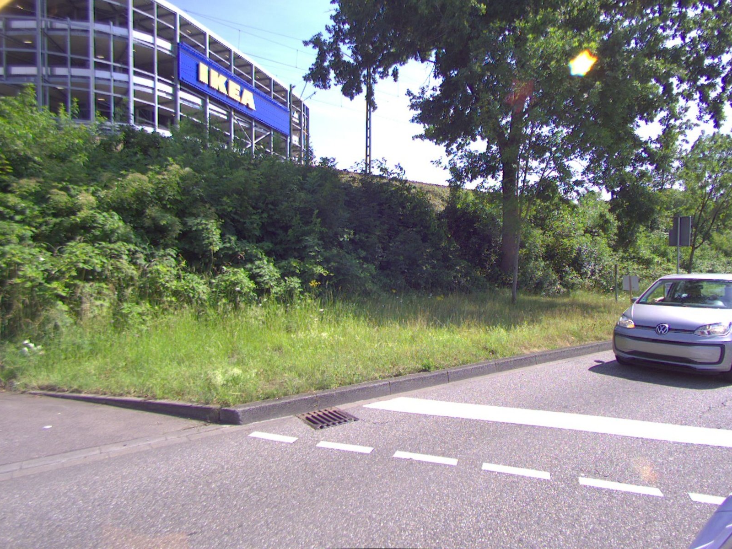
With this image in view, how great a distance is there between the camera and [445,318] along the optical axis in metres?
10.4

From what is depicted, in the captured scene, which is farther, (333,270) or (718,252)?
(718,252)

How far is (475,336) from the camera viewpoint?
818cm

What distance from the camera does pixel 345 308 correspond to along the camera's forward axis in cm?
1014

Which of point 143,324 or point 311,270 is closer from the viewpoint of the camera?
point 143,324

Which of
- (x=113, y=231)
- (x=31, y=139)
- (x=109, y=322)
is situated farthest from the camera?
(x=31, y=139)

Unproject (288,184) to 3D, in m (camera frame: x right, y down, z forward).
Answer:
(-2.17, -2.43, 12.83)

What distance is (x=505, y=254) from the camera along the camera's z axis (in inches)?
757

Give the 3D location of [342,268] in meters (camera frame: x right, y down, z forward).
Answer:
(-0.53, -0.13, 10.42)

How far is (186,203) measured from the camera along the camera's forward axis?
1010cm

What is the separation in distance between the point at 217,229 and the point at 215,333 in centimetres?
347

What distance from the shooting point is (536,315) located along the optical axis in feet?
36.9

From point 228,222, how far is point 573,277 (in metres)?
16.2

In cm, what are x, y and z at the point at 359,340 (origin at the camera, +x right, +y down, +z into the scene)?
(-10, 108, 785)

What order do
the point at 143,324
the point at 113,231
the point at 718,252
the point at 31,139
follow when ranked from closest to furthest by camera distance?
the point at 143,324
the point at 113,231
the point at 31,139
the point at 718,252

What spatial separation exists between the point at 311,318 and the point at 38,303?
438 cm

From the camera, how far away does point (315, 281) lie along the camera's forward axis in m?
10.9

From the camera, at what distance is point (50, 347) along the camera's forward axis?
243 inches

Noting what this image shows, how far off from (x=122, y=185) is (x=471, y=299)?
10006 millimetres

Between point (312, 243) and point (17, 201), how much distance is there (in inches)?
212

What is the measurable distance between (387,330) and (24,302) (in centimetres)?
560

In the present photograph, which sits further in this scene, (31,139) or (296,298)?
(31,139)

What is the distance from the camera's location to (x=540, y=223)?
82.3 feet
